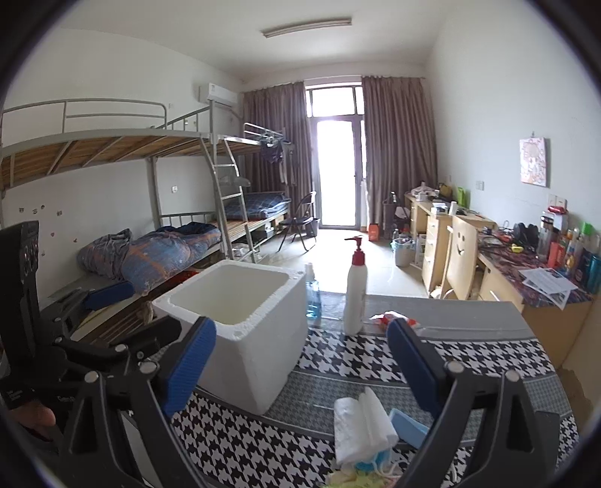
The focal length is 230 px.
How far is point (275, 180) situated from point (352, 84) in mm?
2259

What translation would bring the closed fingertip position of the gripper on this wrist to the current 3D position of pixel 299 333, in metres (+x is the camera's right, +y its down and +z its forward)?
(-0.004, 0.090, 0.232)

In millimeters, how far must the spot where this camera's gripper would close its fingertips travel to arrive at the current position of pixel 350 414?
208

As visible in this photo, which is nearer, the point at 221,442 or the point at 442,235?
the point at 221,442

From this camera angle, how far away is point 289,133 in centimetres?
358.4

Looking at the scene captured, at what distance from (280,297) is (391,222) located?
3.236 meters

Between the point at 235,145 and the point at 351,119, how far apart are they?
2.110 meters

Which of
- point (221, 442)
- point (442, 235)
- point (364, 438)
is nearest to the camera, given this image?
point (364, 438)

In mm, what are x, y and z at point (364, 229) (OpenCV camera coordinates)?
(1112, -455, 3904)

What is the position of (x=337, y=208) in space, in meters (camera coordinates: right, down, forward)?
(0.651, -0.828, 3.997)

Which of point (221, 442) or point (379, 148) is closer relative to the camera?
point (221, 442)

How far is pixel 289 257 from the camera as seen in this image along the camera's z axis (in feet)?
9.728

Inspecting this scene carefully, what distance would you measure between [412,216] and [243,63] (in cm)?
363.8

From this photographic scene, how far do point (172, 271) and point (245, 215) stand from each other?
1.083 m

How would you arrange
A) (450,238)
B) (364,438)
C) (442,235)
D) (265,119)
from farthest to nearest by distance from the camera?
(265,119) → (442,235) → (450,238) → (364,438)

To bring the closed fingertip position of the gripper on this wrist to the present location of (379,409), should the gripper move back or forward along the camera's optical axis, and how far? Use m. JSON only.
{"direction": "forward", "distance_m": 0.089}

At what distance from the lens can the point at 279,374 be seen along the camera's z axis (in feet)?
1.005

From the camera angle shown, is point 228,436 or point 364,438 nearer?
point 364,438

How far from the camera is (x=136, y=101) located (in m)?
0.975

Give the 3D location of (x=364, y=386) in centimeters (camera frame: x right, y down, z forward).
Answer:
(10.2, 21.0, 31.7)

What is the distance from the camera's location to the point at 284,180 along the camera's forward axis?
11.661 feet

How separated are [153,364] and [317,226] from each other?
3606 millimetres

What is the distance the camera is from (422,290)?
1994 mm

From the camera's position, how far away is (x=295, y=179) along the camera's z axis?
12.502 feet

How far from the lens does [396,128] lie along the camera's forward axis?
3067mm

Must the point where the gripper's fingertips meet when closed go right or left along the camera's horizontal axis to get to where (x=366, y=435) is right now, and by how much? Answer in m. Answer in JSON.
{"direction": "right", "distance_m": 0.070}

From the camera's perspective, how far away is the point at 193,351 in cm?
8.4
